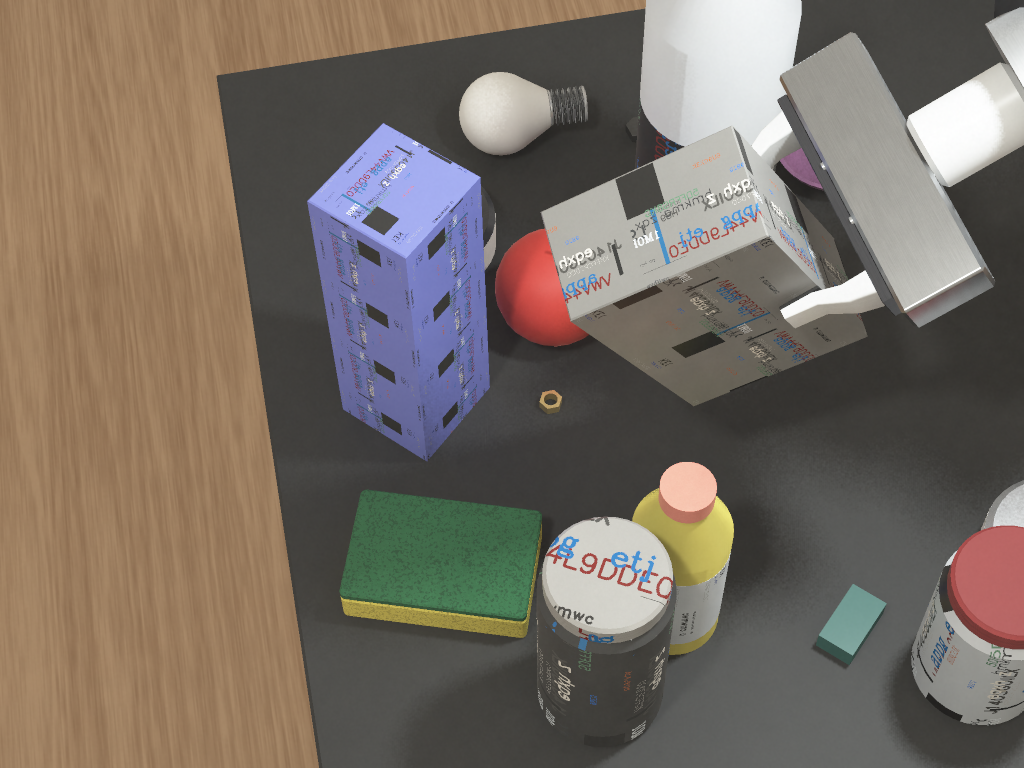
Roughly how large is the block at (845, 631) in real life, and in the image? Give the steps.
True size ≈ 4.3 cm
Edges: (831, 654), (870, 594)
Size in pixels = √((870 − 831)² + (654 − 594)²) = 72 px
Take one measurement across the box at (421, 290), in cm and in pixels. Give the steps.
True size ≈ 9.4 cm
Edges: (323, 295), (484, 288)
Size in pixels = √((484 − 323)² + (295 − 288)²) = 161 px
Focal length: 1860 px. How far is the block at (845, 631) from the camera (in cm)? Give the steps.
Depth = focal length × true size ÷ size in pixels = 1860 × 4.3 ÷ 72 = 111.1 cm
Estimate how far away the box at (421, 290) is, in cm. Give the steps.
Depth = focal length × true size ÷ size in pixels = 1860 × 9.4 ÷ 161 = 108.6 cm
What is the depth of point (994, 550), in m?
0.994
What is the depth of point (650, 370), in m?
0.975
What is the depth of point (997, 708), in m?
1.037
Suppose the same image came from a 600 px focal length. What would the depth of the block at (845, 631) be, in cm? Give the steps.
Depth = focal length × true size ÷ size in pixels = 600 × 4.3 ÷ 72 = 35.8 cm
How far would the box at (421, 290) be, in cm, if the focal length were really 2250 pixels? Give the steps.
Depth = focal length × true size ÷ size in pixels = 2250 × 9.4 ÷ 161 = 131.4 cm
